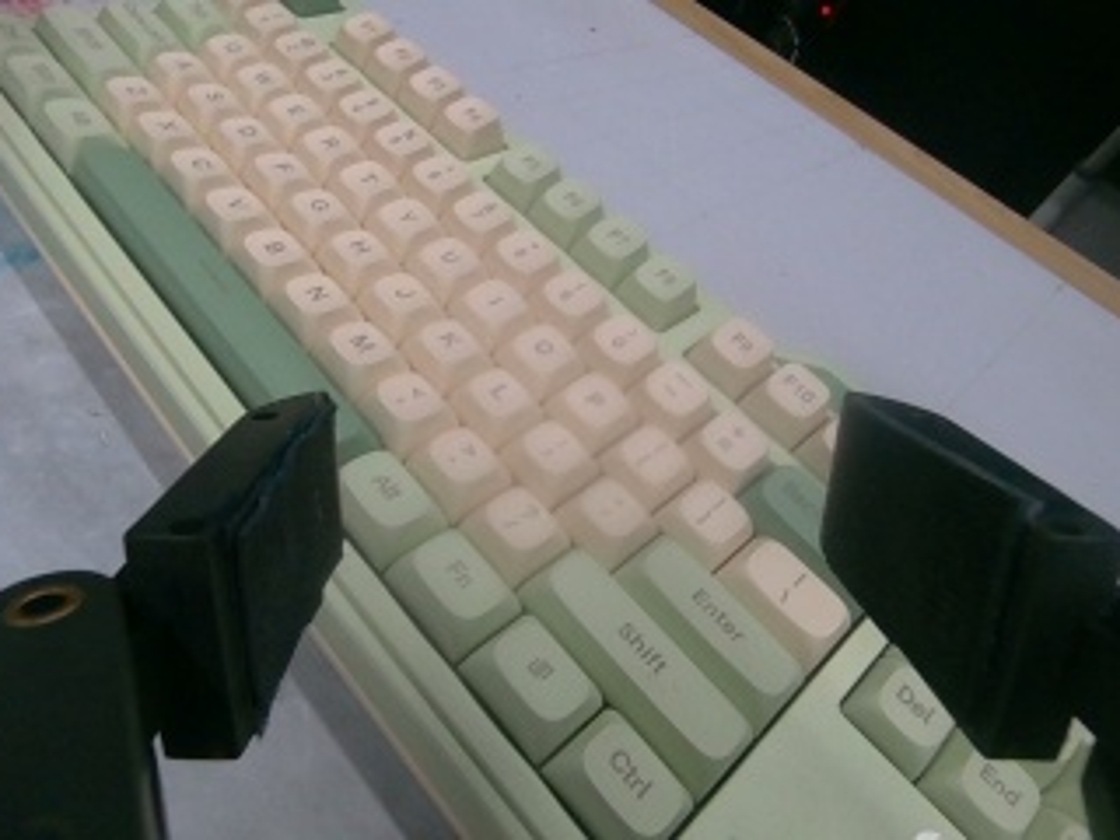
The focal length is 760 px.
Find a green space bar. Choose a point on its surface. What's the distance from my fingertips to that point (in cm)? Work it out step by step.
Where the fingertips would meet: pixel (583, 464), depth ≈ 11.2 cm
Green space bar: pixel (250, 344), depth ≈ 17.1 cm
Forward = object depth - fingertip depth = 17.1 - 11.2 = 5.9 cm
Right of the fingertips ≈ -7.0 cm
Down from the fingertips ≈ -2.3 cm
Distance = sqrt(forward^2 + right^2 + down^2) = sqrt(5.9^2 + (-7.0)^2 + (-2.3)^2) = 9.4 cm
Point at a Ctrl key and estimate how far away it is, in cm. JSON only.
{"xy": [610, 778], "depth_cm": 13.0}
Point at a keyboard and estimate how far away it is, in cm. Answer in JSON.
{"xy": [614, 663], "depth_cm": 14.3}
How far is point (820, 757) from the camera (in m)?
0.147
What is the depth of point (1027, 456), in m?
0.268
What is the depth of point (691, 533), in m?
0.167
